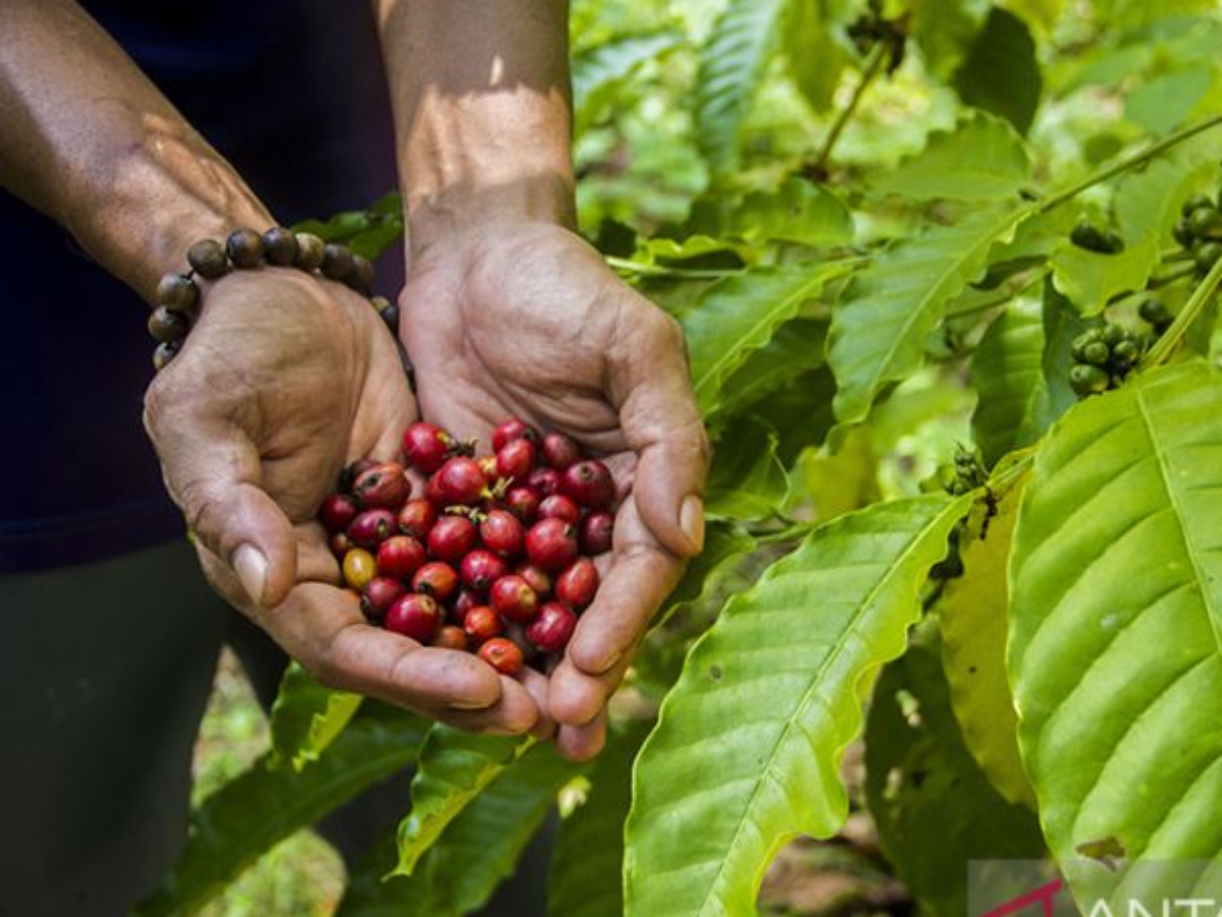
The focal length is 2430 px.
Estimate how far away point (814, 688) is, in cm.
63.2
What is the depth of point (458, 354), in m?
0.835
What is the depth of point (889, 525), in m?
0.652
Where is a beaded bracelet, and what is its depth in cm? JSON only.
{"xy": [253, 257], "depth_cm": 77.1}
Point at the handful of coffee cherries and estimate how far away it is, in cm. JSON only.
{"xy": [476, 539], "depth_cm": 80.8}
